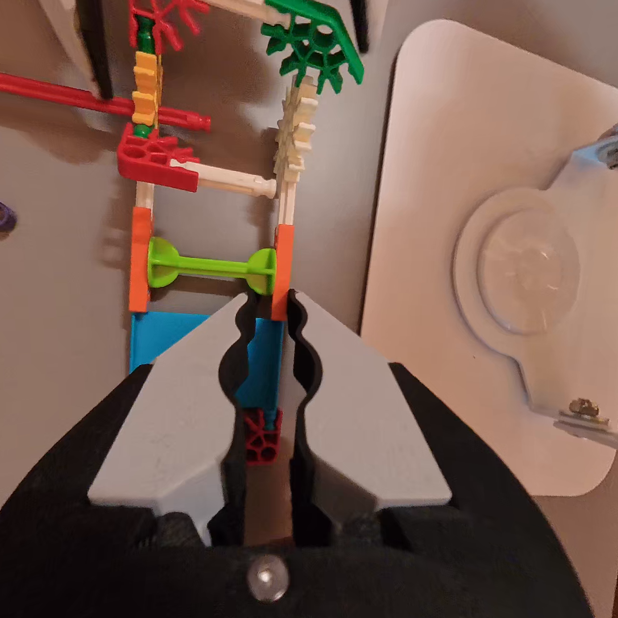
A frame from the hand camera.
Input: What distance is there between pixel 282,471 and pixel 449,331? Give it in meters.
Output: 0.105 meters
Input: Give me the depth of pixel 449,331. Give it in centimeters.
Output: 18.5 centimeters
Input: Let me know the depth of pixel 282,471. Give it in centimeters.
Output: 15.6 centimeters
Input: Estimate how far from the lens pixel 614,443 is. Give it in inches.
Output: 6.0 inches
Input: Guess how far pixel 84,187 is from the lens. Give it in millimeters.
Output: 133 millimeters
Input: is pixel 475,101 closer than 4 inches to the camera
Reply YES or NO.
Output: NO
